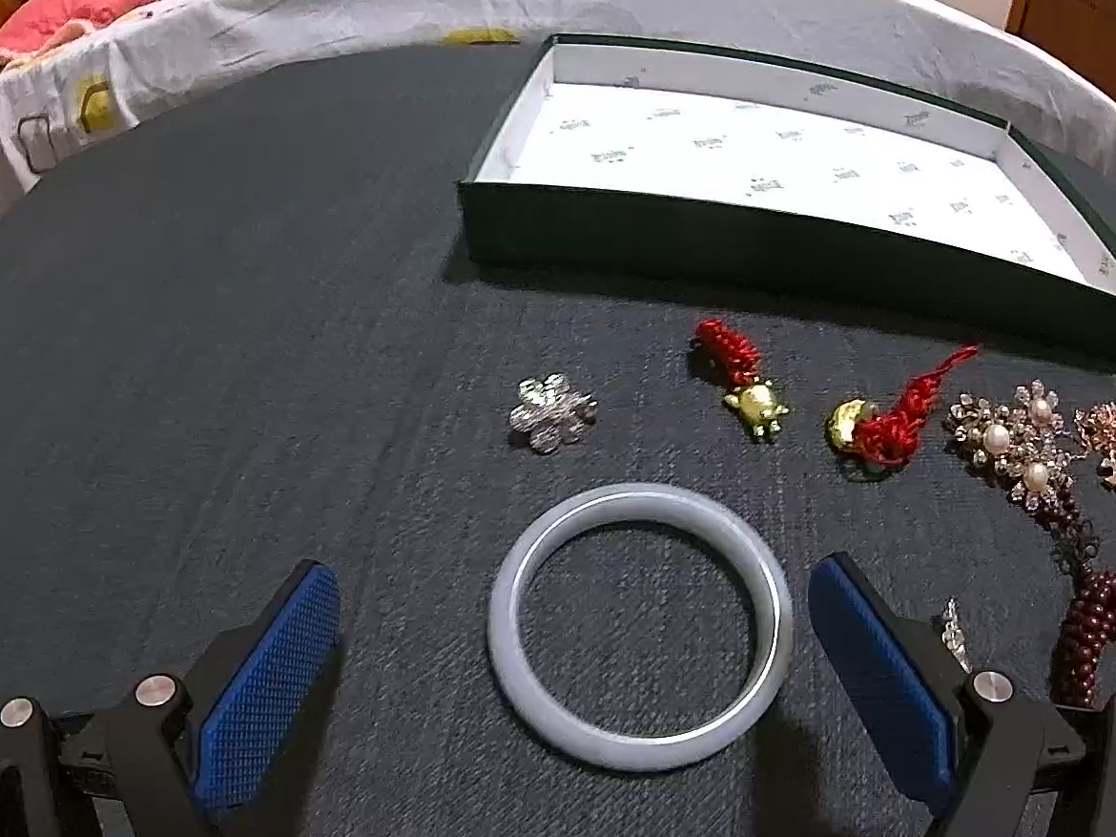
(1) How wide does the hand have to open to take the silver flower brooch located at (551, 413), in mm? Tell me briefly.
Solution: The silver flower brooch located at (551, 413): about 22 mm.
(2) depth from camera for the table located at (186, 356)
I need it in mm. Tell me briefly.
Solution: Maybe 182 mm.
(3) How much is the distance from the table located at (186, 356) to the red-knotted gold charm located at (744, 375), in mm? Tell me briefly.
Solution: About 195 mm apart.
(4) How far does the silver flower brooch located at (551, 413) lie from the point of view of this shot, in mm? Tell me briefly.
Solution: 157 mm, roughly.
